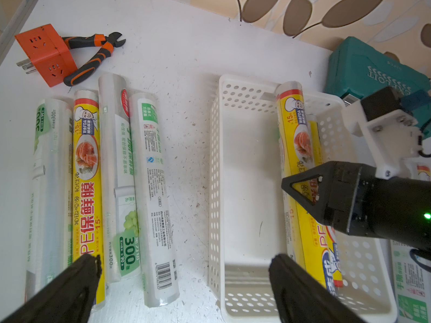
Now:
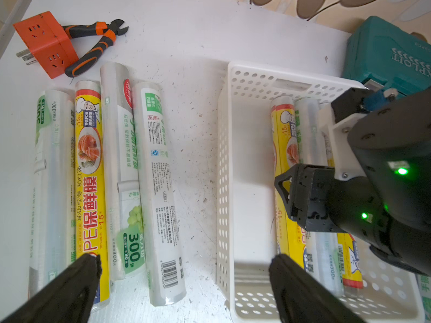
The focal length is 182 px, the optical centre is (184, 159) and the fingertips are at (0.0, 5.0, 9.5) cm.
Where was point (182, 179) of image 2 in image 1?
[176, 185]
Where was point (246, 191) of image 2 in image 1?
[236, 196]
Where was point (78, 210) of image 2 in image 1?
[76, 215]
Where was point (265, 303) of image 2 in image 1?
[254, 302]
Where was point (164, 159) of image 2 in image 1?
[159, 166]
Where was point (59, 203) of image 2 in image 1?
[57, 208]
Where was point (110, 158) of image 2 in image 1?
[107, 165]
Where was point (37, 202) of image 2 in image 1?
[36, 207]
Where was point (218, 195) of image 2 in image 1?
[210, 200]
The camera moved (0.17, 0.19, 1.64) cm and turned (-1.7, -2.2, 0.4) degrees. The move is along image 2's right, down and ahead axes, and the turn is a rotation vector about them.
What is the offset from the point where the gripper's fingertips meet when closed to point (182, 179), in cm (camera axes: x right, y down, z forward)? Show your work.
In image 1: (176, 185)
Lens distortion: small
Without the rotation = (176, 185) rotated by (1.7, 2.2, -0.4) degrees = (183, 180)
Parallax in x = 183 - 182 = 1 px, too small to triangulate
Estimated depth ~ 31.3 cm
Right of the camera ~ -0.4 cm
Down from the camera ~ 3.3 cm
Offset = (right, down, depth) - fingertips = (-0.4, 3.3, 31.3) - (0.0, 5.0, 9.5) = (-0.4, -1.7, 21.8) cm
Between the fingers? no
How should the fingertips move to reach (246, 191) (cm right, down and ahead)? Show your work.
In image 1: (236, 196)
Lens distortion: small
Without the rotation = (236, 196) rotated by (1.7, 2.2, -0.4) degrees = (244, 190)
Parallax in x = 244 - 246 = -2 px, too small to triangulate
Estimated depth ~ 32.4 cm
Right of the camera ~ 10.9 cm
Down from the camera ~ 5.3 cm
Offset = (right, down, depth) - fingertips = (10.9, 5.3, 32.4) - (0.0, 5.0, 9.5) = (10.9, 0.3, 22.9) cm
Between the fingers? no
